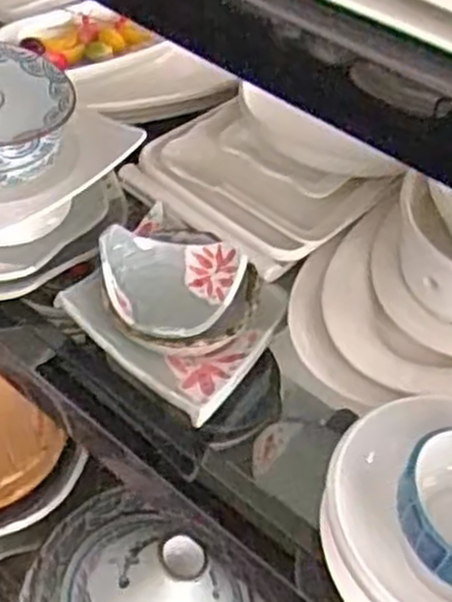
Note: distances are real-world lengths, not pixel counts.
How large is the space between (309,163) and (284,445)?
13.29 inches

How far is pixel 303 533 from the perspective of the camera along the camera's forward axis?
626mm

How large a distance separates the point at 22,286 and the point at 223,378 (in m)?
0.205

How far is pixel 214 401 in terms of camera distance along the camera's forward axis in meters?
0.632

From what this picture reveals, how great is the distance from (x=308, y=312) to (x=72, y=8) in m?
0.528

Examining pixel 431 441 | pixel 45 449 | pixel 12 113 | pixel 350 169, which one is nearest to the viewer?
pixel 431 441

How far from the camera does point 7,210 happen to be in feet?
2.327

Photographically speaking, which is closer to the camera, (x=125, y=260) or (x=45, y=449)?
(x=125, y=260)

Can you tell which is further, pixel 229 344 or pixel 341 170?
pixel 341 170

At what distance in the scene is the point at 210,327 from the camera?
668 millimetres

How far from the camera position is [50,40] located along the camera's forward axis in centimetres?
93.4

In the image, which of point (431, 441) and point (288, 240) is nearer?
point (431, 441)

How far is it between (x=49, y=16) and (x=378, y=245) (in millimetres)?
503

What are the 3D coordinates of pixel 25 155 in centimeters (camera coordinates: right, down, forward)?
(-17.1, -12.4, 66.3)

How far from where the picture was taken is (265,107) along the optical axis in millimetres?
840

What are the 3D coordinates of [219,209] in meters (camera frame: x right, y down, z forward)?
(-0.007, -0.089, 0.767)

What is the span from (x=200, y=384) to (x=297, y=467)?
313 millimetres

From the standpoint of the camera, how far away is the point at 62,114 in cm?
67.3

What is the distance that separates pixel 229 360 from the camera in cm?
68.7

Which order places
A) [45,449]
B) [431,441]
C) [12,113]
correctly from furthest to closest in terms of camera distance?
1. [45,449]
2. [12,113]
3. [431,441]

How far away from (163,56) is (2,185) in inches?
12.76

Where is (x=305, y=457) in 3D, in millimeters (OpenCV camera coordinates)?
(91, 180, 930)

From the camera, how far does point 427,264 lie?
69.6cm
